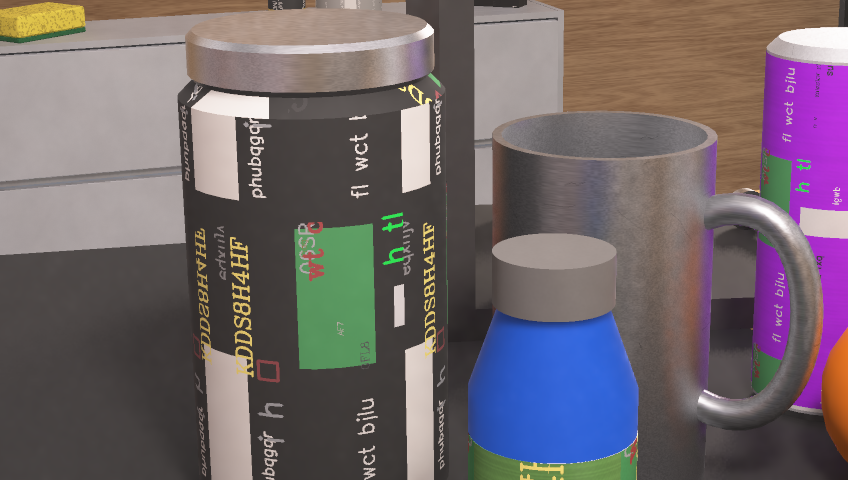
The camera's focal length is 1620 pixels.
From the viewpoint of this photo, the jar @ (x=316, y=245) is 46.6 centimetres away.
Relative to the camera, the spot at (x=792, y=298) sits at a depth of 49.4 centimetres.
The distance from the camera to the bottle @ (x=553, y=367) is 38.1 centimetres.
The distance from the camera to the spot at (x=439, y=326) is 50.0 centimetres.
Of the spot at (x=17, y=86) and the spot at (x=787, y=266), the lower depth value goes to the spot at (x=787, y=266).
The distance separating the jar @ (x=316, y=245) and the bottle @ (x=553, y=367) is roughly 10.8 centimetres.
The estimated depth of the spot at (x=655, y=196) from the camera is 48.4 centimetres.
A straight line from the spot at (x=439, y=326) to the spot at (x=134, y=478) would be 12.1 centimetres long.
